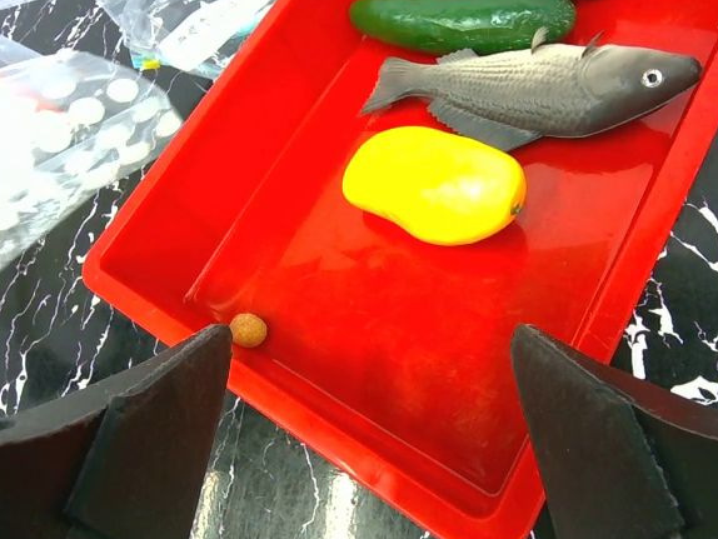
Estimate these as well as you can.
Depth reading at pixel (699, 454) in m?
0.062
Pixel (342, 115) — depth in m?
0.389
Pixel (699, 454) is how far from pixel (334, 181) in m?
0.322
Checking: how far is pixel (334, 181) from my camera right now in m?
0.366
